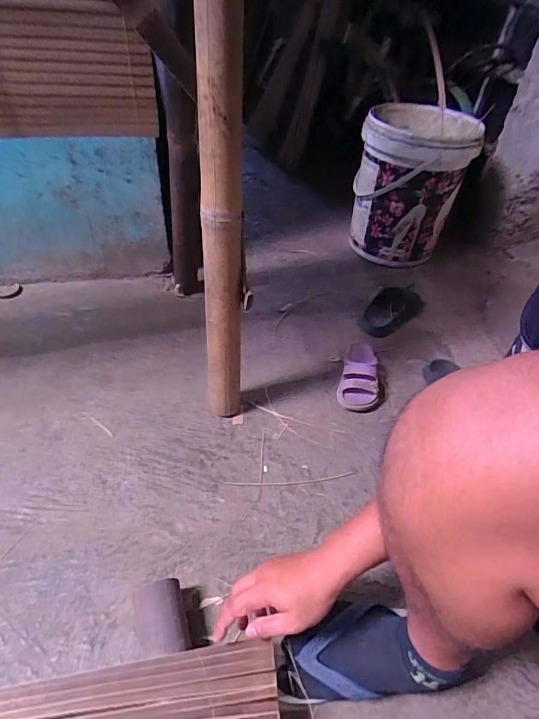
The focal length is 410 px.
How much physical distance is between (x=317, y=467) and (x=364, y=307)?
1.773 feet

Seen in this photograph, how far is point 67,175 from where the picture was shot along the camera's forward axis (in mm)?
886

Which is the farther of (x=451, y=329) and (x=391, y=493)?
(x=451, y=329)

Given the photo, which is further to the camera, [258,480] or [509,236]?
[509,236]

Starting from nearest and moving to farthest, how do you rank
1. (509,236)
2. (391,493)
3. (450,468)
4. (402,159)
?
(450,468)
(391,493)
(402,159)
(509,236)

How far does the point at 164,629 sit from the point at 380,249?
1102mm

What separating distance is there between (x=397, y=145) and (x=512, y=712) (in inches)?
43.71

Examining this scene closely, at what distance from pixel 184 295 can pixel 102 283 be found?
0.210 m

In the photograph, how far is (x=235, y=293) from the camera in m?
0.648

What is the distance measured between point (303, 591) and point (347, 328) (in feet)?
2.291

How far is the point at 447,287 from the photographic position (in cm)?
122.0

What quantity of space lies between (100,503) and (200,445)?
192mm

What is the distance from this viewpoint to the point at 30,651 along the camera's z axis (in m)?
0.544

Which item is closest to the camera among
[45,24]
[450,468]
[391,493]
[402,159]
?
[450,468]

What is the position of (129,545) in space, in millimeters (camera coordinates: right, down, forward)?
(-218, 288, 643)

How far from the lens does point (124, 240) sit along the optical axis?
3.379ft

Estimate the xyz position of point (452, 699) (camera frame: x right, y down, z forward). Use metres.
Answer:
(0.231, 0.430, 0.525)

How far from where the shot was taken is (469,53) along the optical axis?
120.6 cm

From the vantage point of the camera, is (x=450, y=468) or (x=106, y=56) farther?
(x=106, y=56)

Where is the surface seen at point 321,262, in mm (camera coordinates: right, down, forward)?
(160, -301, 1283)

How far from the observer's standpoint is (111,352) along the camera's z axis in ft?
3.036

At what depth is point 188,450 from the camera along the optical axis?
769 mm

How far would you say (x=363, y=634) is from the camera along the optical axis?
0.523 m
